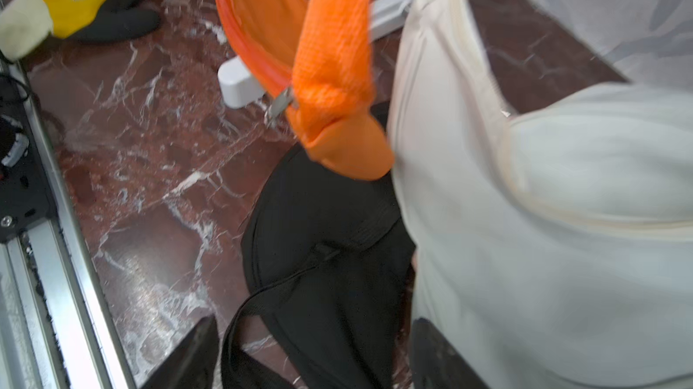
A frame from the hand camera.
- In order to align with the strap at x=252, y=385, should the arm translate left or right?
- Easy: left.
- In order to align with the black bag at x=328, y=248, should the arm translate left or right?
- Easy: right.
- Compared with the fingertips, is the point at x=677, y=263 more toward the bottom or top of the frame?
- The point at x=677, y=263 is closer to the top edge than the fingertips.
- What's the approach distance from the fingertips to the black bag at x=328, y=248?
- The black bag at x=328, y=248 is 162 millimeters ahead.
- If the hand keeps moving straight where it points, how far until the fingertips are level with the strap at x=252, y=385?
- 86 millimeters ahead.
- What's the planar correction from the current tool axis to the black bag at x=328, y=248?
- It's 14 millimeters to the right and 114 millimeters down in the gripper's frame.
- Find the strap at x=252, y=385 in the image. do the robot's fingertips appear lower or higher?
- In the image, the robot's fingertips appear higher than the strap at x=252, y=385.
